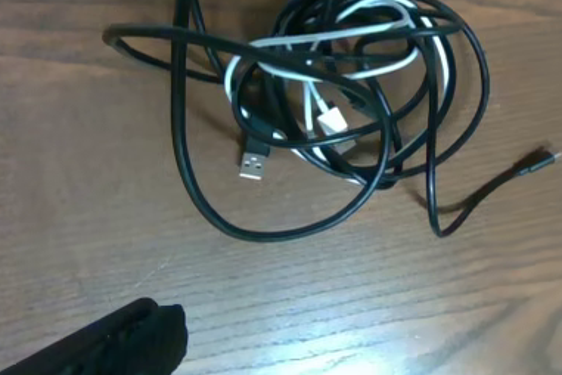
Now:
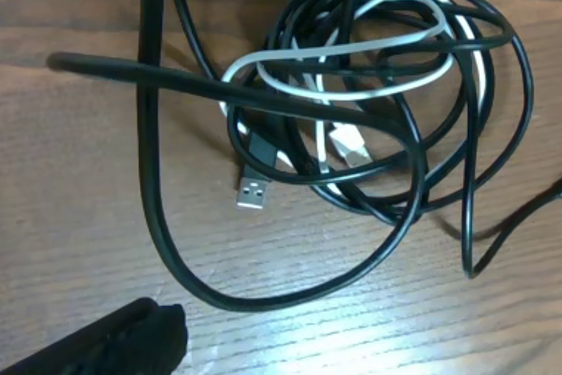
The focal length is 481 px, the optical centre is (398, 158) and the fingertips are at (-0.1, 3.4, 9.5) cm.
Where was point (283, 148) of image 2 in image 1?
[279, 126]
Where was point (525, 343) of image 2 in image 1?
[495, 305]
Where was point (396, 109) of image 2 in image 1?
[371, 93]
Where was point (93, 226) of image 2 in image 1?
[119, 195]
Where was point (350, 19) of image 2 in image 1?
[332, 22]
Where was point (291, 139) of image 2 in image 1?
[285, 117]
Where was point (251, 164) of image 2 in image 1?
[251, 134]
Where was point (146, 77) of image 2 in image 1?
[178, 34]
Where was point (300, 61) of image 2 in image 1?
[290, 49]
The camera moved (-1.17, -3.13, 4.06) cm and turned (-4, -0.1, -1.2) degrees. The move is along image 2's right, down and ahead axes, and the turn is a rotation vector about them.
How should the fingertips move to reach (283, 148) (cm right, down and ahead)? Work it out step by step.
Match in image 1: (279, 126)
Lens distortion: small
Corrected for the turn = (279, 126) rotated by (4, 0.1, 1.2) degrees = (280, 90)
Shift in y = 90 - 148 = -58 px
Pixels from centre = 90 - 158 = -68 px
Depth = (focal length × move down - pixels from centre × move ahead) / shift = (481 × (-3.13) - (-68) × 4.06) / (-58) = (-1505.53 - (-276.08)) / (-58) = -1229.45 / (-58) = 21.2 cm
Right of the camera = (x - centre x) × depth / focal length = (283 - 398) × 21.2 / 481 = -5.1 cm
Down from the camera = (y - centre y) × depth / focal length = (148 - 158) × 21.2 / 481 = -0.4 cm
Offset = (right, down, depth) - fingertips = (-5.1, -0.4, 21.2) - (-0.1, 3.4, 9.5) = (-5.0, -3.8, 11.7) cm
Between the fingers? no
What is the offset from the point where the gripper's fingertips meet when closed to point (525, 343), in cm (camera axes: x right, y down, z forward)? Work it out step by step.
Match in image 1: (495, 305)
Lens distortion: small
Corrected for the turn = (495, 305) rotated by (4, 0.1, 1.2) degrees = (491, 271)
Shift in y = 271 - 343 = -72 px
Pixels from centre = 271 - 158 = 113 px
Depth = (focal length × move down - pixels from centre × move ahead) / shift = (481 × (-3.13) - 113 × 4.06) / (-72) = (-1505.53 - 458.78) / (-72) = -1964.31 / (-72) = 27.3 cm
Right of the camera = (x - centre x) × depth / focal length = (525 - 398) × 27.3 / 481 = 7.2 cm
Down from the camera = (y - centre y) × depth / focal length = (343 - 158) × 27.3 / 481 = 10.5 cm
Offset = (right, down, depth) - fingertips = (7.2, 10.5, 27.3) - (-0.1, 3.4, 9.5) = (7.3, 7.1, 17.8) cm
Between the fingers? no
